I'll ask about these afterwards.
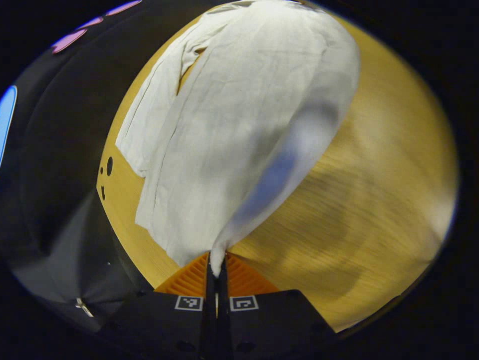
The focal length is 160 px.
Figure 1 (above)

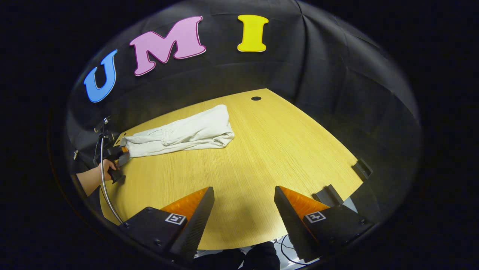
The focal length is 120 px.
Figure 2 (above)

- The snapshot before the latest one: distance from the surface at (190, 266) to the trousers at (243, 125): 140 millimetres
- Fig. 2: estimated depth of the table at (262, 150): 364 millimetres
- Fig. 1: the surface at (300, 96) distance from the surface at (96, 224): 651 millimetres
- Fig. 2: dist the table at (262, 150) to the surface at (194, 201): 286 millimetres
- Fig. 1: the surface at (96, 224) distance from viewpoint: 365 millimetres
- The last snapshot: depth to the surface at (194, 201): 105 millimetres
